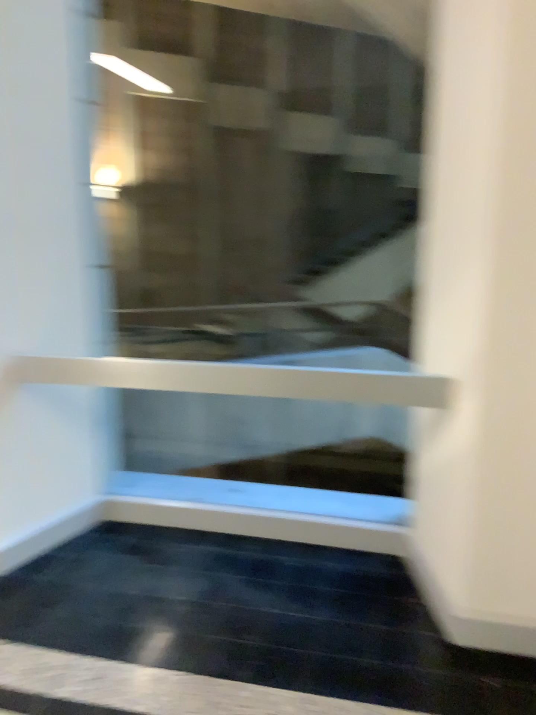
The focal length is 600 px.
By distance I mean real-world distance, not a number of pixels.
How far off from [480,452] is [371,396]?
451 mm

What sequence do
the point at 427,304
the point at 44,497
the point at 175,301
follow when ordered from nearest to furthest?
1. the point at 427,304
2. the point at 44,497
3. the point at 175,301

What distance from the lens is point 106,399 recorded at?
136 inches

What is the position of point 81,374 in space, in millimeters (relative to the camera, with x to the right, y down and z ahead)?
(-810, 81, 2566)

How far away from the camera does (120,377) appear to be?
2527 millimetres

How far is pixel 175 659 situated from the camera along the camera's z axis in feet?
6.88

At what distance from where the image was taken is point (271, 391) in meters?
2.44

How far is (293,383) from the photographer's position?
236cm

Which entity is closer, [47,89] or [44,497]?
[47,89]

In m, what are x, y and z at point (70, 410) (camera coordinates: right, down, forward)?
(-0.98, 0.27, 2.94)

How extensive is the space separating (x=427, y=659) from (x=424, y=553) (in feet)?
1.34

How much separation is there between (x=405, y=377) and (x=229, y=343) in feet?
8.77

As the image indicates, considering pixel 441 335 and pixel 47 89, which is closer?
pixel 441 335

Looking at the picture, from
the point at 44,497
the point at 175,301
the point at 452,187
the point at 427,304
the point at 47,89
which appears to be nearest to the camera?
the point at 452,187

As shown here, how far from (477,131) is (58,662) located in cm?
229

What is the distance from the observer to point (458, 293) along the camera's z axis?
210 centimetres

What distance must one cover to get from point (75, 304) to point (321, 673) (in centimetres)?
202

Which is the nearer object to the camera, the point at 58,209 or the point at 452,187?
the point at 452,187

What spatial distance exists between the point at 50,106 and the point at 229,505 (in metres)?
2.05

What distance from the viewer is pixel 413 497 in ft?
9.79

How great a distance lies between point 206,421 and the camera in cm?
473

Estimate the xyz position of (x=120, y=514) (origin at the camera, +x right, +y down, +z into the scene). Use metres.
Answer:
(-0.78, 0.83, 3.11)

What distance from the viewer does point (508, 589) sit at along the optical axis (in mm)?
2160
